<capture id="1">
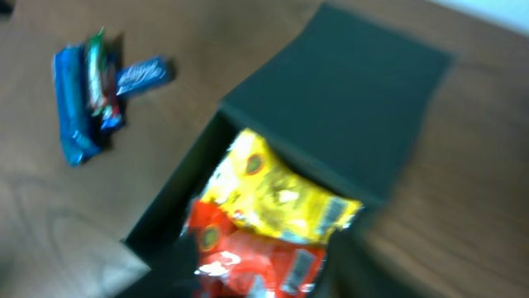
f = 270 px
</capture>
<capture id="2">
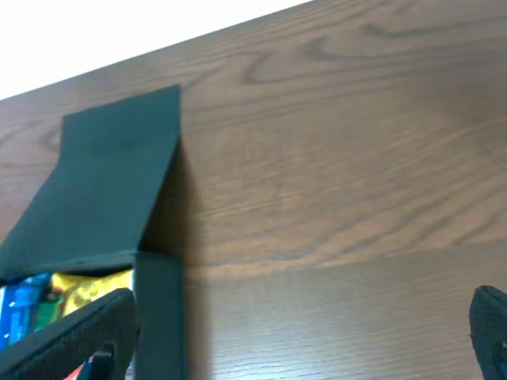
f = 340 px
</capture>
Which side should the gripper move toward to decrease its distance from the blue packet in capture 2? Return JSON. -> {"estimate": "left"}
